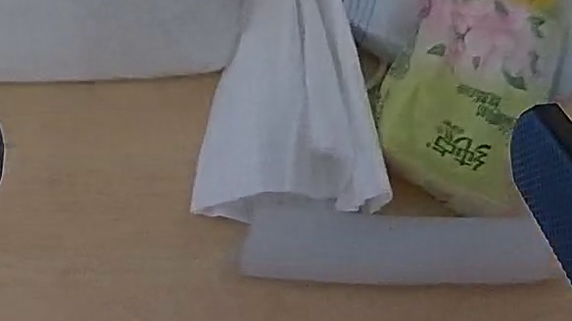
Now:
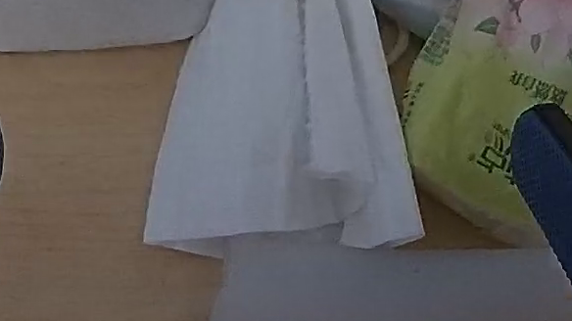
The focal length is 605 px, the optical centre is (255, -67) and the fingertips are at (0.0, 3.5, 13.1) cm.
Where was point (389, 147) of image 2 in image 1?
[365, 135]
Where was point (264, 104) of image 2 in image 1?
[276, 107]
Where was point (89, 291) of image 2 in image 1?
[149, 248]
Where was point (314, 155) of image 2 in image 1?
[311, 140]
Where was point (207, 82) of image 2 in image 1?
[235, 93]
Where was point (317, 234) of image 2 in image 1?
[318, 203]
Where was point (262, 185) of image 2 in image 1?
[276, 165]
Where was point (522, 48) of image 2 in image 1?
[466, 66]
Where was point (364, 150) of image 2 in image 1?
[348, 137]
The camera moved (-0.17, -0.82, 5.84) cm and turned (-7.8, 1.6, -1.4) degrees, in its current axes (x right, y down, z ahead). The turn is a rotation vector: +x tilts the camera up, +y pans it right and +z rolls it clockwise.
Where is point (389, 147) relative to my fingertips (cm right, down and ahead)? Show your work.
Match in image 1: (365, 135)
Lens distortion: noticeable, but triangulation still works here
With the camera's turn undone = (365, 135) rotated by (7.8, -1.6, 1.4) degrees = (340, 49)
Parallax in y = 49 - 147 = -98 px
Pixels from centre = 49 - (-67) = 116 px
Depth = (focal length × move down - pixels from centre × move ahead) / parallax = (605 × (-0.82) - 116 × 5.84) / (-98) = (-496.1 - 677.44) / (-98) = -1173.54 / (-98) = 12.0 cm
Right of the camera ≈ 2.8 cm
Down from the camera ≈ 4.5 cm
Offset = (right, down, depth) - fingertips = (2.8, 4.5, 12.0) - (0.0, 3.5, 13.1) = (2.8, 1.0, -1.1) cm
If I closed now, would that point be between the fingertips? maybe
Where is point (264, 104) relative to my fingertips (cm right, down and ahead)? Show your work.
Match in image 1: (276, 107)
Lens distortion: small
With the camera's turn undone = (276, 107) rotated by (7.8, -1.6, 1.4) degrees = (256, 21)
Parallax in y = 21 - 104 = -83 px
Pixels from centre = 21 - (-67) = 88 px
Depth = (focal length × move down - pixels from centre × move ahead) / parallax = (605 × (-0.82) - 88 × 5.84) / (-83) = (-496.1 - 513.92) / (-83) = -1010.02 / (-83) = 12.2 cm
Right of the camera ≈ 0.2 cm
Down from the camera ≈ 3.6 cm
Offset = (right, down, depth) - fingertips = (0.2, 3.6, 12.2) - (0.0, 3.5, 13.1) = (0.2, 0.1, -0.9) cm
If I closed now, would that point be between the fingertips? yes
